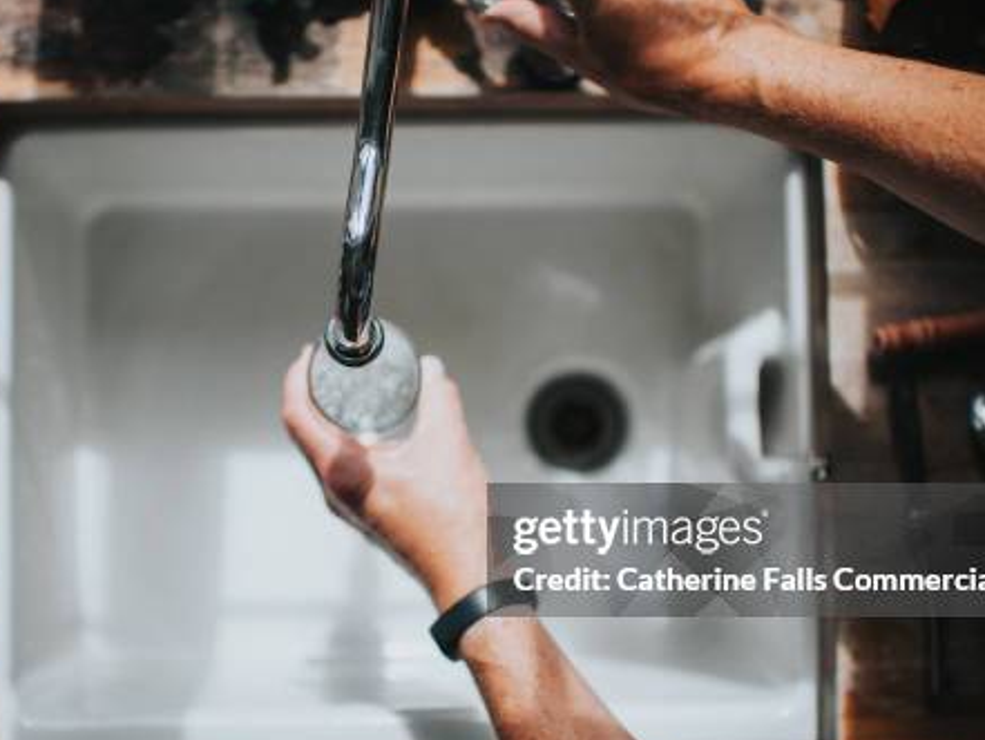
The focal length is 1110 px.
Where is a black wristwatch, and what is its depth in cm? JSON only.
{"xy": [476, 611], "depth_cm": 65.7}
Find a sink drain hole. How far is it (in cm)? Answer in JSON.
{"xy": [577, 421], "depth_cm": 91.5}
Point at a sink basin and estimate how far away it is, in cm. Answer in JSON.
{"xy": [228, 510], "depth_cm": 90.4}
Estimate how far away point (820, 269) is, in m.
0.74
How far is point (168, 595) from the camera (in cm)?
88.9
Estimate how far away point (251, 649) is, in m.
0.87
